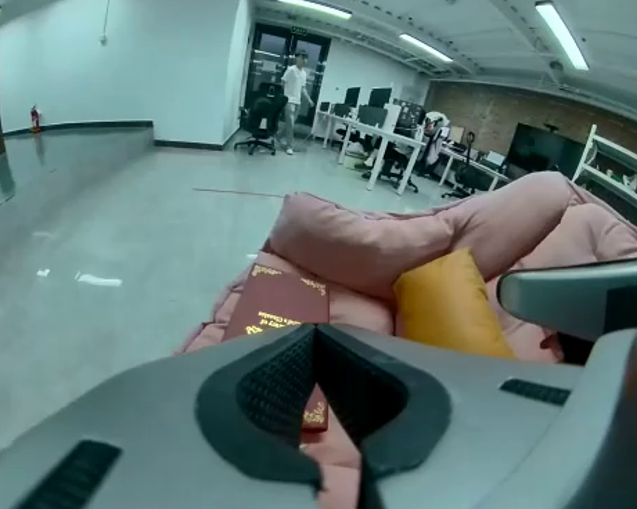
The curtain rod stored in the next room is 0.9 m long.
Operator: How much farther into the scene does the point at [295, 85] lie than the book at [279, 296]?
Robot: Roughly 7.3 feet.
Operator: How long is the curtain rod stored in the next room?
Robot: The curtain rod is 0.9 m long.
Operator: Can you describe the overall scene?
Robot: A gripper reaches over a pink padded seat holding a dark red book and a yellow cushion. Behind it is an open office with a shiny grey floor, white desks, monitors and office chairs. Someone in a white top stands near dark-framed glass doors, and a brick wall runs along the right side.
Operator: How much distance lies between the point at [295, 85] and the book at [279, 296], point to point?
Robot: It comes to 11.6 feet.
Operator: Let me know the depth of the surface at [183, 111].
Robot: I'd say 6.7 feet.
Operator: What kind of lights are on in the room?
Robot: Long, bright strip lights are on along the ceiling.
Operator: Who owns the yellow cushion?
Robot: The photo doesn't show who owns the yellow cushion, so I can't tell.
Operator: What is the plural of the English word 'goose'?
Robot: The plural of 'goose' is 'geese'.
